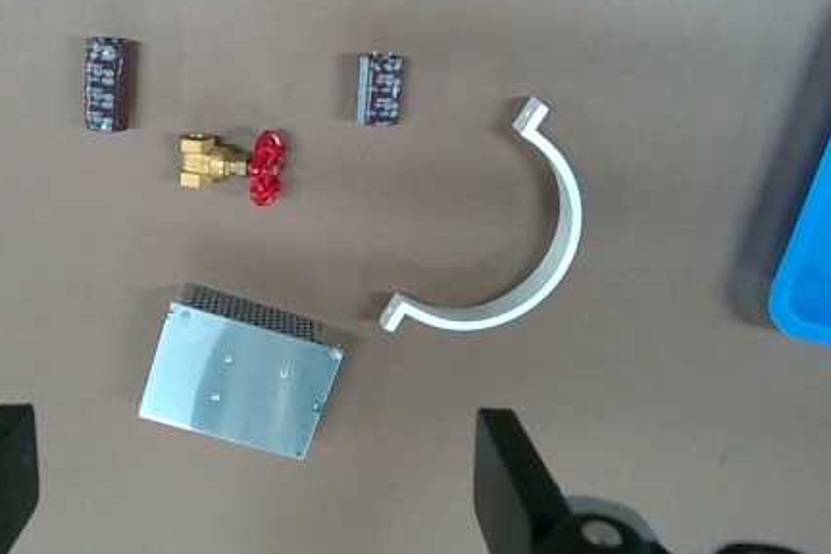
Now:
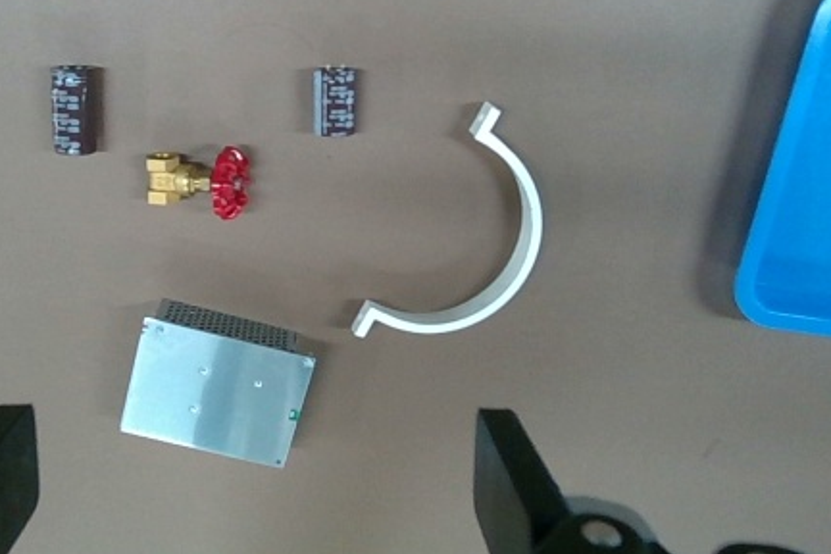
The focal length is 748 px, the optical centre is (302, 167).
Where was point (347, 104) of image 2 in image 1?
[393, 93]
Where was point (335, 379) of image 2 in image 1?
[360, 372]
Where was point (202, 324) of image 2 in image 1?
[228, 310]
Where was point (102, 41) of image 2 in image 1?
[140, 14]
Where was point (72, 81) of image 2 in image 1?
[108, 55]
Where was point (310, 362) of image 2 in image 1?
[338, 355]
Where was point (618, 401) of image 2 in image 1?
[641, 404]
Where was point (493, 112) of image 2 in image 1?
[541, 108]
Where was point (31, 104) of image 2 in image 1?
[62, 76]
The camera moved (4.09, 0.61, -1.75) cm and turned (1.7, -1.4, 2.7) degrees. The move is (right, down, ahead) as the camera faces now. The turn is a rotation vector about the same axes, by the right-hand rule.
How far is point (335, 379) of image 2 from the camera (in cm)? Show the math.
Same point in image 1: (360, 372)
Lens distortion: small
Corrected for the turn = (360, 372) rotated by (-1.7, 1.4, -2.7) degrees = (389, 393)
Shift in x = 389 − 335 = 54 px
Pixels from centre = 389 − 302 = 87 px
Depth = (focal length × move right − pixels from centre × move ahead) / shift = (748 × 4.09 − 87 × (-1.75)) / 54 = (3059.32 − (-152.25)) / 54 = 3211.57 / 54 = 59.5 cm
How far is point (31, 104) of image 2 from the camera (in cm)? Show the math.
Same point in image 1: (62, 76)
Lens distortion: small
Corrected for the turn = (62, 76) rotated by (-1.7, 1.4, -2.7) degrees = (79, 110)
Shift in x = 79 − 31 = 48 px
Pixels from centre = 79 − 302 = -223 px
Depth = (focal length × move right − pixels from centre × move ahead) / shift = (748 × 4.09 − (-223) × (-1.75)) / 48 = (3059.32 − 390.25) / 48 = 2669.07 / 48 = 55.6 cm
